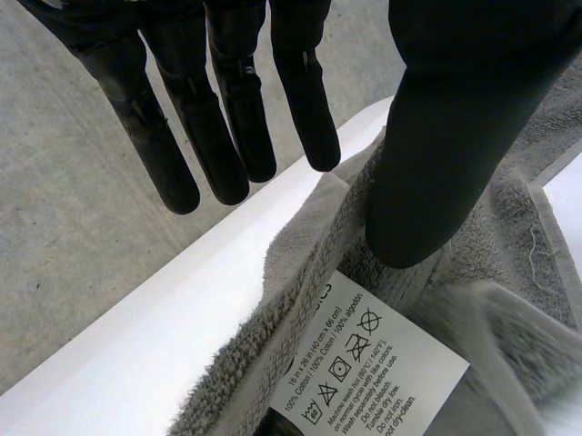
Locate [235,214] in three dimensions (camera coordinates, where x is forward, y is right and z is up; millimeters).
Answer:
(715, -114, 12)

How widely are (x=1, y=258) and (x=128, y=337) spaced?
242 millimetres

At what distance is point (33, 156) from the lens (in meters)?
0.553

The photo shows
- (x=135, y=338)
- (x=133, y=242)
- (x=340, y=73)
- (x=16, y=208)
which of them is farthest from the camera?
(x=340, y=73)

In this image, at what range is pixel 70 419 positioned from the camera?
0.371 metres

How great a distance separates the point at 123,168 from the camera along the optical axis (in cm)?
62.9

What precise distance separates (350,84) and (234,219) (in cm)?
53.5

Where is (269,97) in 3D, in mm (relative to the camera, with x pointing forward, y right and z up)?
(814, -51, 282)

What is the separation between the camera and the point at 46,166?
22.16 inches

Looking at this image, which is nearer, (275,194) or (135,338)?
(135,338)

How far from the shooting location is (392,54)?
3.546 ft

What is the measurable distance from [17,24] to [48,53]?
51 mm

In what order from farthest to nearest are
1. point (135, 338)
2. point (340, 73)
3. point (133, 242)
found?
point (340, 73), point (133, 242), point (135, 338)

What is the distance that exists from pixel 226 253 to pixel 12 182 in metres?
0.342

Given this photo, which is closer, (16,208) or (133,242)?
(16,208)

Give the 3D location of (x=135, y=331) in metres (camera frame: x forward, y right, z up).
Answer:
(0.480, -0.211, -0.149)

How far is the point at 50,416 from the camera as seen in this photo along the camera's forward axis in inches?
15.54

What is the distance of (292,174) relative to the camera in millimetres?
758

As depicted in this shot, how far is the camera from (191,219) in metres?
0.699

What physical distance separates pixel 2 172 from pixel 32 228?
9.2 cm

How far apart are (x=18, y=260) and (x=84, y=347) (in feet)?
0.554

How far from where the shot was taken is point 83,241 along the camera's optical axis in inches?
23.17

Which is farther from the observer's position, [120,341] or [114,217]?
[114,217]
